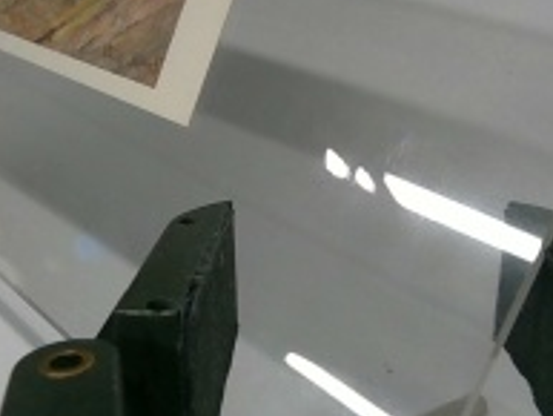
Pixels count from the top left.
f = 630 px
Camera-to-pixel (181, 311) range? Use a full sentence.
The estimated depth of pixel (181, 311) from the camera is 7.3cm.

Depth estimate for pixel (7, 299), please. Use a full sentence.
The depth of pixel (7, 299) is 21.2cm.

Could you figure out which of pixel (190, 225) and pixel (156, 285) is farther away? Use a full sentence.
Between pixel (190, 225) and pixel (156, 285), the greater distance from the camera belongs to pixel (190, 225).

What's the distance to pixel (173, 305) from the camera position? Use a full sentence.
Pixel (173, 305) appears at a camera distance of 7.4cm.

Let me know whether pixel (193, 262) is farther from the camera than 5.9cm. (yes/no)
Yes

